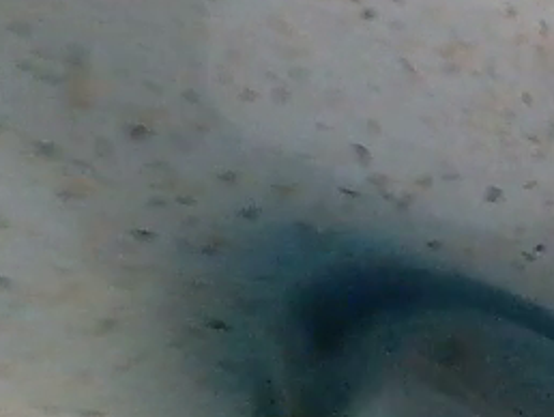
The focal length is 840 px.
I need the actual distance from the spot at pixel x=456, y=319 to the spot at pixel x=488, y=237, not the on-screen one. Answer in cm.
1.5 cm or so.

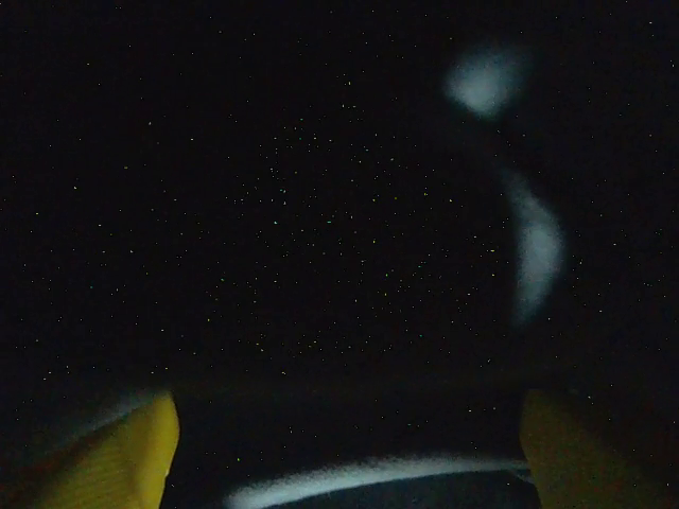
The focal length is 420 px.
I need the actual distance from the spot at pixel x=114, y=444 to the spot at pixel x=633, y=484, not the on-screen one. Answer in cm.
8.2 cm or so.

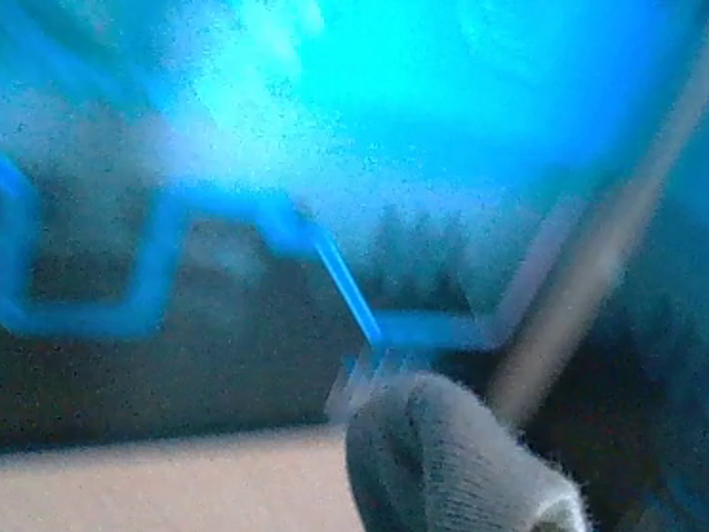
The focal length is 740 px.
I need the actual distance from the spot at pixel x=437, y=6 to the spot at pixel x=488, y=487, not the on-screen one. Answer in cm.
64.1 cm or so.

